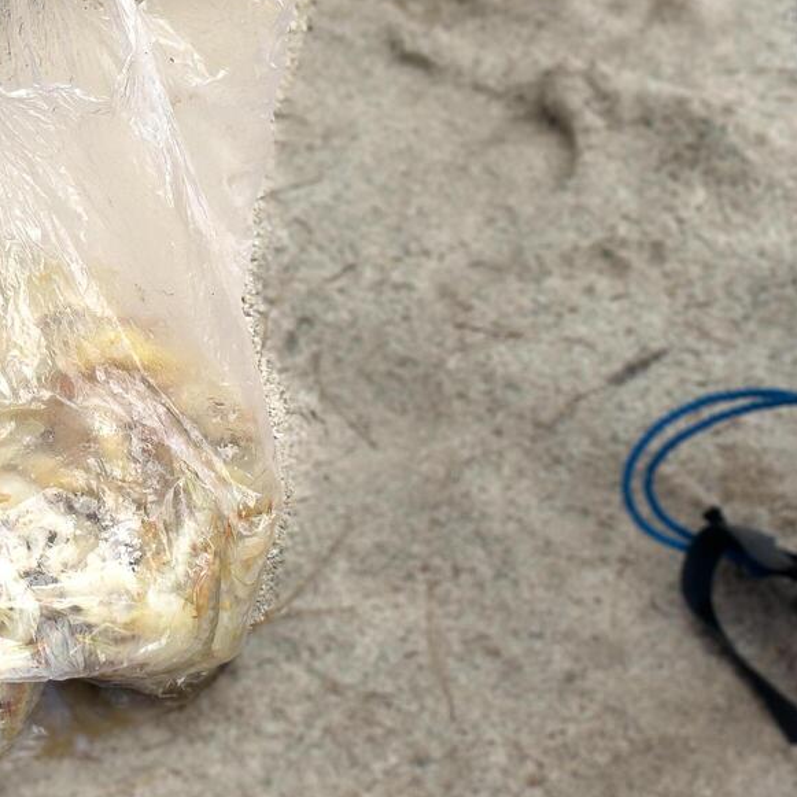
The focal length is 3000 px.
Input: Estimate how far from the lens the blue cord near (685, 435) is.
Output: 1.38 meters.
